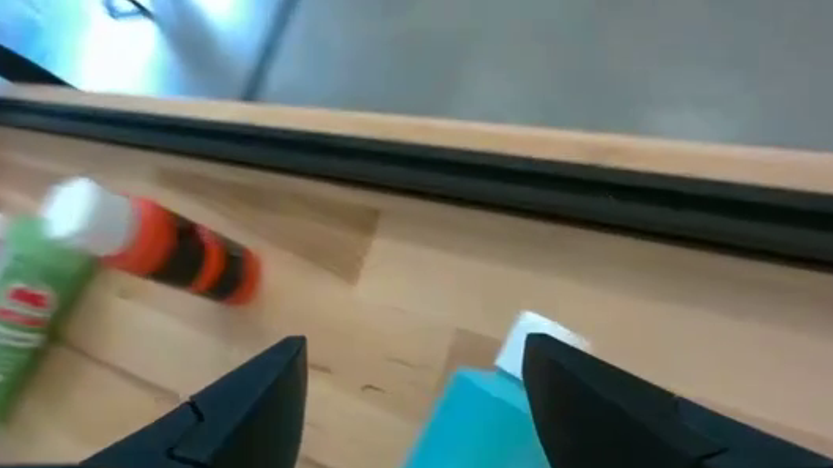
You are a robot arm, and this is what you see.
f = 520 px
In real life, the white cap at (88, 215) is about 3.7 cm long.
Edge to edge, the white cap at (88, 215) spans 2.5 cm.
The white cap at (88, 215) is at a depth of 19.1 cm.
